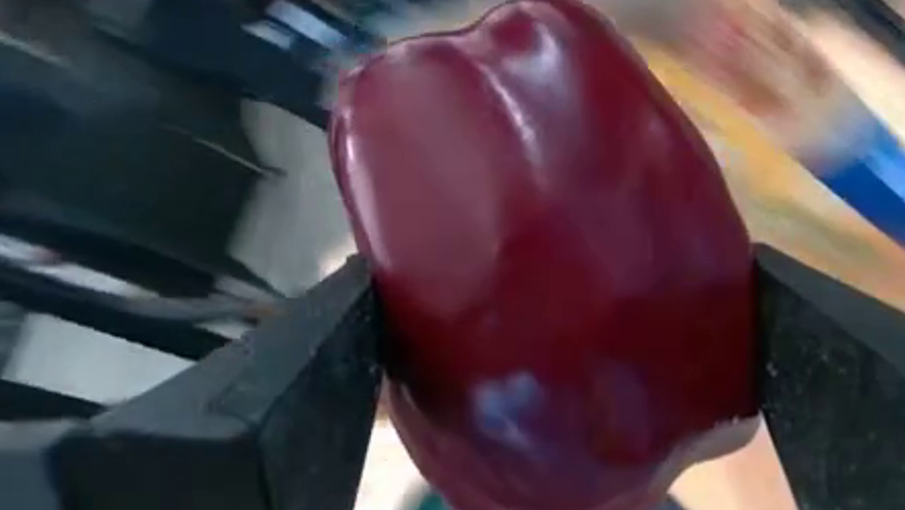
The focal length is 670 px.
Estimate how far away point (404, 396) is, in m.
0.10
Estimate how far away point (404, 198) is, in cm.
9.2
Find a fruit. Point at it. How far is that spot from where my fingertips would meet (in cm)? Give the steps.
Where the fingertips would meet: pixel (544, 290), depth ≈ 10.9 cm
Fruit: pixel (535, 258), depth ≈ 8.5 cm
Forward = object depth - fingertip depth = 8.5 - 10.9 = -2.4 cm
Right of the fingertips ≈ -0.4 cm
Down from the fingertips ≈ -0.8 cm
Total distance = sqrt(forward^2 + right^2 + down^2) = sqrt((-2.4)^2 + (-0.4)^2 + (-0.8)^2) = 2.6 cm
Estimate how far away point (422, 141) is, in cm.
9.2
